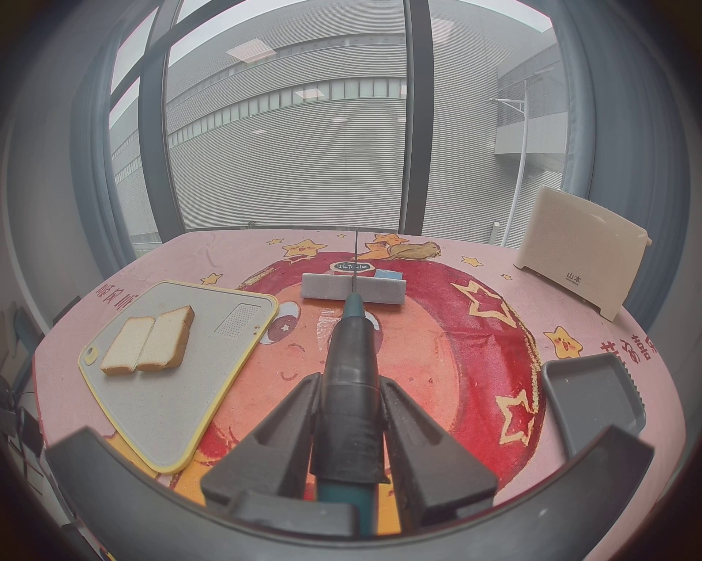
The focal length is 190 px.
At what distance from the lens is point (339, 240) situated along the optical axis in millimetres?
386

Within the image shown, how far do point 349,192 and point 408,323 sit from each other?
74.8 cm

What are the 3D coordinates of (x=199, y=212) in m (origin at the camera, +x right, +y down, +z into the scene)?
(-0.959, -0.434, 0.976)

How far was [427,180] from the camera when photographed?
1.879 feet

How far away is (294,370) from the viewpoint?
14.2 cm

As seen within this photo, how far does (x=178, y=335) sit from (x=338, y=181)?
80.7cm

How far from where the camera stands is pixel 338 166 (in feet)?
2.430

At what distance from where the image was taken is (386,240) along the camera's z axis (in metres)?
0.388

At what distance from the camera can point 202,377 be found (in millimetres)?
123

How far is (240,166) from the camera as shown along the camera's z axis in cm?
79.2

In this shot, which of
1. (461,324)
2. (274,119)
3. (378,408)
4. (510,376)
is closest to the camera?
(378,408)

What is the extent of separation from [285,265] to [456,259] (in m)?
0.297

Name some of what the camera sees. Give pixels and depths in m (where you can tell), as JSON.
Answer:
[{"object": "white knife holder", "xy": [384, 291], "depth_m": 0.202}, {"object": "cream toaster", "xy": [581, 248]}, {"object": "grey plate", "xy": [593, 391]}]

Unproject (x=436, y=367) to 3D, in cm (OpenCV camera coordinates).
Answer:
(7.1, 7.2, 14.2)

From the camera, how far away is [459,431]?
9.5 centimetres

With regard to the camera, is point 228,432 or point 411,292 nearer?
point 228,432

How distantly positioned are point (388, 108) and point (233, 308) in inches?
33.45
